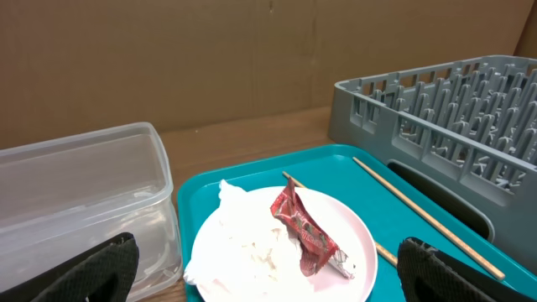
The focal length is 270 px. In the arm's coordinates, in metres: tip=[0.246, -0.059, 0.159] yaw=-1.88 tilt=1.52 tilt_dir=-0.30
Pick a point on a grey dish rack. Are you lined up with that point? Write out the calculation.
Grey dish rack: at (450, 138)
Where the gripper would land, going straight down: below the picture
Offset right in the picture ~ 0.207 m
Offset up in the picture ~ 0.216 m
Picture right, in the arm's axes = (cos(yaw), sin(yaw)) = (cos(-1.88), sin(-1.88)) = (-0.304, -0.953)
Picture up, in the arm's axes = (-sin(yaw), cos(yaw)) = (0.953, -0.304)
Move = offset right * picture right + offset up * picture up = 0.207 * (-0.304, -0.953) + 0.216 * (0.953, -0.304) = (0.143, -0.263) m
New position = tip + move = (0.246, -0.059) + (0.143, -0.263) = (0.389, -0.322) m
Length of the move = sqrt(0.143**2 + (-0.263)**2) = 0.299 m
Lined up (within 0.02 m)? 0.299 >= 0.02, so no
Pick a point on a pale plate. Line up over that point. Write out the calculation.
Pale plate: at (336, 218)
Where the gripper would land, going straight down: below the picture
Offset right in the picture ~ 0.075 m
Offset up in the picture ~ 0.175 m
Picture right, in the arm's axes = (cos(yaw), sin(yaw)) = (cos(-1.88), sin(-1.88)) = (-0.304, -0.953)
Picture up, in the arm's axes = (-sin(yaw), cos(yaw)) = (0.953, -0.304)
Move = offset right * picture right + offset up * picture up = 0.075 * (-0.304, -0.953) + 0.175 * (0.953, -0.304) = (0.144, -0.125) m
New position = tip + move = (0.246, -0.059) + (0.144, -0.125) = (0.390, -0.184) m
Length of the move = sqrt(0.144**2 + (-0.125)**2) = 0.191 m
Lined up before the move (within 0.02 m)? 0.191 >= 0.02, so no
